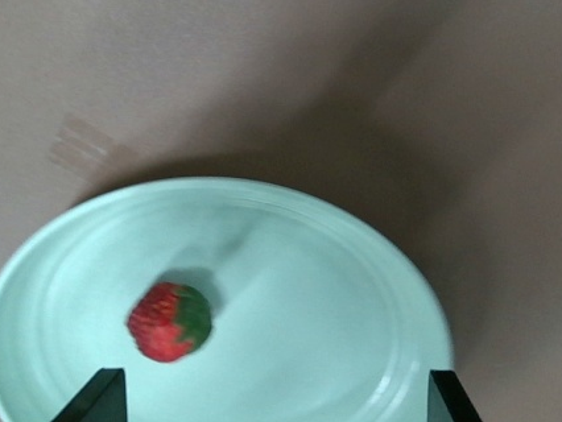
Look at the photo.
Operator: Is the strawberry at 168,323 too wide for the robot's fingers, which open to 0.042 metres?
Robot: no
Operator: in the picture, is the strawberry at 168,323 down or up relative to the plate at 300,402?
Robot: up
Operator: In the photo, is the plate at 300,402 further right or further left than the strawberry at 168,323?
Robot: right
